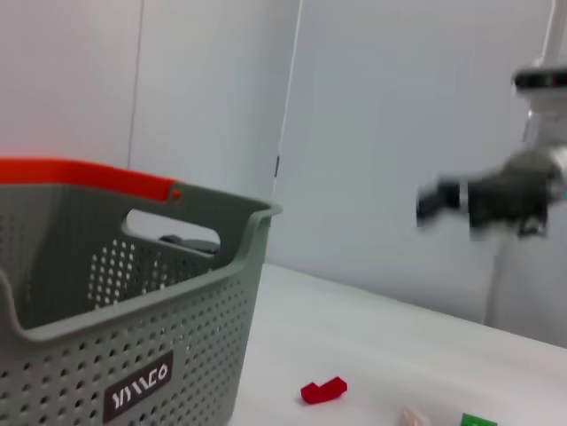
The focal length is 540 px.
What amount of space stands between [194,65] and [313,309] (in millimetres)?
385

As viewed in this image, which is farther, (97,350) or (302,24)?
(302,24)

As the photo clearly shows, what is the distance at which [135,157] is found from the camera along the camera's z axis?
2.121 feet

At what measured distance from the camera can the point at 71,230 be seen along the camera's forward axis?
545 mm

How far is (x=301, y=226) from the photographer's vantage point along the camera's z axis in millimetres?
984

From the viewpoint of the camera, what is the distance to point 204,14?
0.71m

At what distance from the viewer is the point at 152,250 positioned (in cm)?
53.1

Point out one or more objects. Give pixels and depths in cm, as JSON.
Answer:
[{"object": "bin", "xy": [134, 347], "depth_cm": 30.0}]

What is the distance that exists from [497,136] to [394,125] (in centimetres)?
16.0

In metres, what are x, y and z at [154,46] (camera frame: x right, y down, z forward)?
(-0.144, -0.199, 0.636)

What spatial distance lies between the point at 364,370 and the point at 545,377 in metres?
0.24

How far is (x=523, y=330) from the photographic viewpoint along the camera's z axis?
869 mm

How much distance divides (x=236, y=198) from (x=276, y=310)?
1.094ft

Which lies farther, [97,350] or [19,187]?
[19,187]

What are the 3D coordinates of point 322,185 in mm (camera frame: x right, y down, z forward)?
(79, -55, 962)

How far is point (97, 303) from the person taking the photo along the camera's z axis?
0.55 meters

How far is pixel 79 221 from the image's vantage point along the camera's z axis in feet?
1.79

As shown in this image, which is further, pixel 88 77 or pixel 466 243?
pixel 466 243
